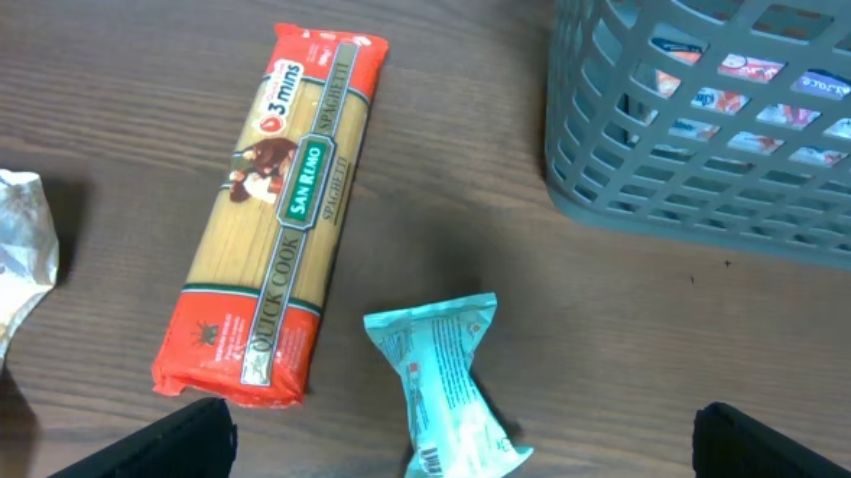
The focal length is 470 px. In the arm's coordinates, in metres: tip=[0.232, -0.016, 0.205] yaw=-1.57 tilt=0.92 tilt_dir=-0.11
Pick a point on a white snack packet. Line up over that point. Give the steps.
White snack packet: pixel (26, 228)
Going straight down, the gripper lands at: (411, 467)
Gap right in the picture ~ -0.235 m
Gap up in the picture ~ 0.125 m
Picture right, in the arm's axes = (cos(yaw), sin(yaw)) = (cos(-1.57), sin(-1.57)) = (0.001, -1.000)
Picture up, in the arm's axes = (-sin(yaw), cos(yaw)) = (1.000, 0.001)
Move = gap right * picture right + gap up * picture up = -0.235 * (0.001, -1.000) + 0.125 * (1.000, 0.001) = (0.125, 0.235) m
New position = tip + move = (0.232, -0.016) + (0.125, 0.235) = (0.357, 0.219) m
Length of the move = sqrt(0.125**2 + 0.235**2) = 0.266 m
Lined up before the move (within 0.02 m)? 0.266 >= 0.02, so no
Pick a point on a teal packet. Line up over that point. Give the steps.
Teal packet: pixel (425, 337)
Going straight down, the gripper lands at: (411, 467)
Gap right in the picture ~ 0.003 m
Gap up in the picture ~ 0.070 m
Picture right, in the arm's axes = (cos(yaw), sin(yaw)) = (cos(-1.57), sin(-1.57)) = (0.001, -1.000)
Picture up, in the arm's axes = (-sin(yaw), cos(yaw)) = (1.000, 0.001)
Move = gap right * picture right + gap up * picture up = 0.003 * (0.001, -1.000) + 0.070 * (1.000, 0.001) = (0.070, -0.003) m
New position = tip + move = (0.232, -0.016) + (0.070, -0.003) = (0.302, -0.019) m
Length of the move = sqrt(0.070**2 + (-0.003)**2) = 0.070 m
Lined up before the move (within 0.02 m)? 0.070 >= 0.02, so no
